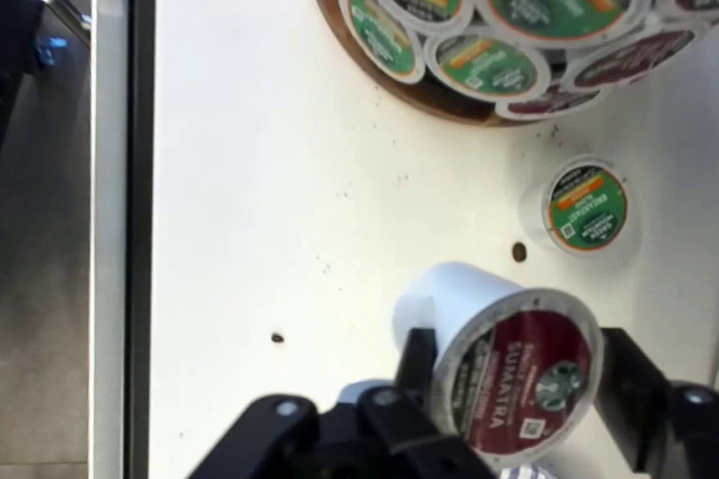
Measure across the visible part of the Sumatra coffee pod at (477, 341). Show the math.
Real span ≈ 6.1 cm
Endpoints: (406, 291), (582, 416)
Apparent span = √((582 − 406)² + (416 − 291)²) = 216 px
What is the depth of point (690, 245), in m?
0.349
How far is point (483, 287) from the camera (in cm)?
15.6
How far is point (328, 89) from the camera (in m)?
0.309
